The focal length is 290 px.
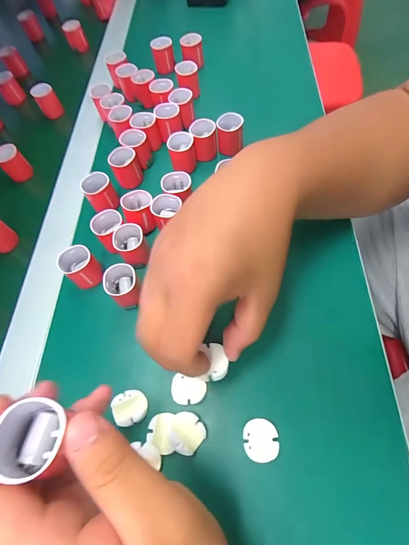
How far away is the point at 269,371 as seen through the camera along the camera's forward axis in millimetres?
250

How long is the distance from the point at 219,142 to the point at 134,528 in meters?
0.342

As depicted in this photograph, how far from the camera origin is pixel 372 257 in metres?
0.426

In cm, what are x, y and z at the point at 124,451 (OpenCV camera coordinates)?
(-3.5, 7.9, 12.8)

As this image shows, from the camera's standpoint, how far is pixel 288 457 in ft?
0.717

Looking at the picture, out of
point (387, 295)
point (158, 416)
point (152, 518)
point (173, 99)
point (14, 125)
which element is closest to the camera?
point (152, 518)

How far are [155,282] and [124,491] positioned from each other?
3.81 inches

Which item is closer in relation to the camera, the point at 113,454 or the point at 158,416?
the point at 113,454

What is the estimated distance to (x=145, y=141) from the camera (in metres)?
0.331

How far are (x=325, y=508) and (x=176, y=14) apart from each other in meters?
0.712

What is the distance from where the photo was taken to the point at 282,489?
20.6 cm

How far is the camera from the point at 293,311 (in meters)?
0.263

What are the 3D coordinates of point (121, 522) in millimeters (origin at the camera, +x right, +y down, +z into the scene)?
(-33, 98, 114)

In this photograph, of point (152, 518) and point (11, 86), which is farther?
point (11, 86)

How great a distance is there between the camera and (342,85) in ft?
3.397

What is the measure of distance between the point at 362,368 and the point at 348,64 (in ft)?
3.687

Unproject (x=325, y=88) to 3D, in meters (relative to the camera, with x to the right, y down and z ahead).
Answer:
(0.428, -0.654, 1.030)

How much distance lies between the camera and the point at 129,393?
236 millimetres

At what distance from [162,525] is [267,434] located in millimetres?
119

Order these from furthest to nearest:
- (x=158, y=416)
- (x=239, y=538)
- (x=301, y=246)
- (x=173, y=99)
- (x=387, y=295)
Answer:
(x=387, y=295) > (x=173, y=99) > (x=301, y=246) > (x=158, y=416) > (x=239, y=538)

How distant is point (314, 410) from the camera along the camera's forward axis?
235 millimetres

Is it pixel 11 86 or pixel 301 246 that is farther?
pixel 11 86

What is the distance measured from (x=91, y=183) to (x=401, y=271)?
41.2 centimetres
